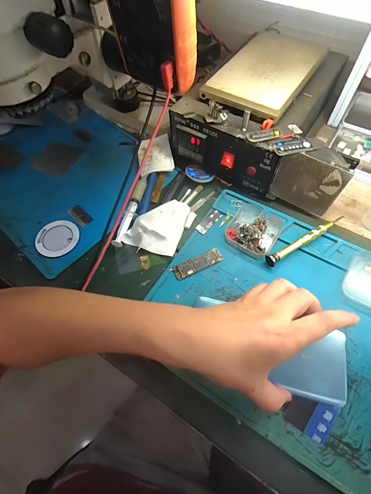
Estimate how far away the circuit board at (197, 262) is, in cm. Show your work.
Edge pixels: (174, 275), (220, 253)
True size across the line of sight ≈ 6.5 cm
Size in pixels = √((220 − 174)² + (275 − 253)²) = 51 px
Focal length ≈ 270 px
Depth = focal length × true size / size in pixels = 270 × 6.5 / 51 = 34.4 cm
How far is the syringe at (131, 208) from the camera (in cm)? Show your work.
Edge pixels: (143, 177), (115, 247)
True size across the line of sight ≈ 10.6 cm
Size in pixels = √((143 − 115)² + (247 − 177)²) = 75 px
Depth = focal length × true size / size in pixels = 270 × 10.6 / 75 = 38.2 cm
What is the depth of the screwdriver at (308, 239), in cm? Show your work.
Edge pixels: (265, 261), (343, 217)
True size across the line of sight ≈ 11.4 cm
Size in pixels = √((343 − 265)² + (261 − 217)²) = 90 px
Depth = focal length × true size / size in pixels = 270 × 11.4 / 90 = 34.2 cm
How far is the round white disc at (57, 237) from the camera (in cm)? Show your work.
Edge pixels: (34, 239), (79, 239)
True size across the line of sight ≈ 6.1 cm
Size in pixels = 79 − 34 = 45 px
Depth = focal length × true size / size in pixels = 270 × 6.1 / 45 = 36.6 cm
